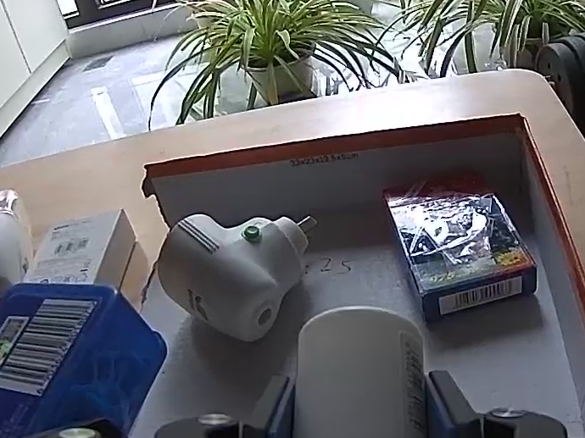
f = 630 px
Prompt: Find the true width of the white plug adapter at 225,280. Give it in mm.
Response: 69 mm

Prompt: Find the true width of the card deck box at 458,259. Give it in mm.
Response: 59 mm

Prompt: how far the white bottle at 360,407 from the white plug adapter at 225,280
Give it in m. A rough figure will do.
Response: 0.17 m

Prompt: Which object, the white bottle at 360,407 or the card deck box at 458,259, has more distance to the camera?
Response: the card deck box

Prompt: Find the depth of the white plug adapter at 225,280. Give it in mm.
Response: 284 mm

